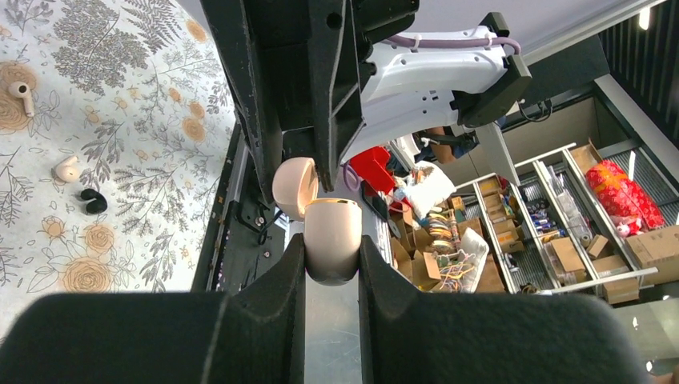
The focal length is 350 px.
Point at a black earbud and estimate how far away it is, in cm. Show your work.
Location: (98, 206)
Endpoints: (89, 189), (99, 213)
Span in pixels = sqrt((99 - 89)^2 + (213 - 189)^2) = 26 px
Real span ≈ 2.6 cm
Depth = focal length * real span / span in pixels = 350 * 2.6 / 26 = 35.0 cm
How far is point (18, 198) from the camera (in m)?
0.295
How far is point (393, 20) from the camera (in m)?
0.266
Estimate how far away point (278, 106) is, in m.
0.203
